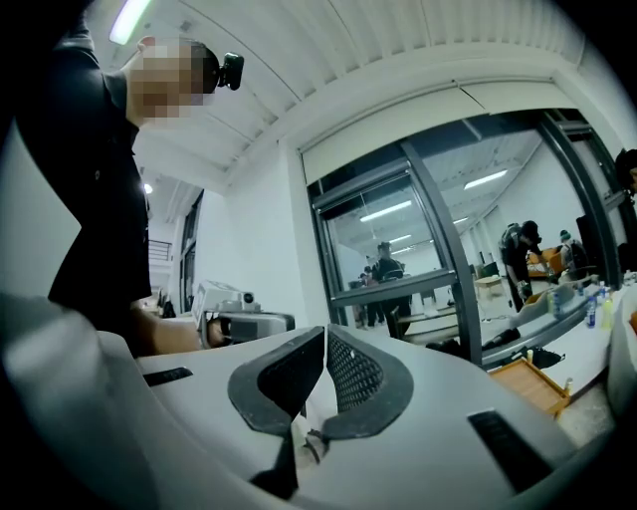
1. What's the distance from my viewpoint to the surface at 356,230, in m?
It's roughly 1.204m from the lens.
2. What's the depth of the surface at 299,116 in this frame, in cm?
Roughly 116.4cm.
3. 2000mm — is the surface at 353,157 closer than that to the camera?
yes
